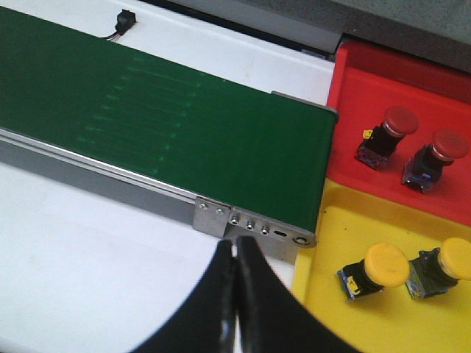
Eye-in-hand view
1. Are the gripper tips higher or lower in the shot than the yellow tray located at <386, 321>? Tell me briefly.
In the shot, the gripper tips appear higher than the yellow tray located at <386, 321>.
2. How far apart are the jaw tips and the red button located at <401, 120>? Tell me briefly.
Approximately 13.2 in.
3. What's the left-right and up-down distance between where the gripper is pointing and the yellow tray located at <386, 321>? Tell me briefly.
Translate 5.6 in to the right and 7.4 in down.
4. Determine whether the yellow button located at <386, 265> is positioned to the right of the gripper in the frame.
Yes.
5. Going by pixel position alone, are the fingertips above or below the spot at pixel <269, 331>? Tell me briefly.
The fingertips appear above the spot at pixel <269, 331> in the frame.
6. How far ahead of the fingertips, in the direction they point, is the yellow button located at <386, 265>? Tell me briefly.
6.1 in.
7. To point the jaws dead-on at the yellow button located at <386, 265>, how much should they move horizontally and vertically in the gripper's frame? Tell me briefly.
Shift 4.8 in to the right and 4.3 in down.
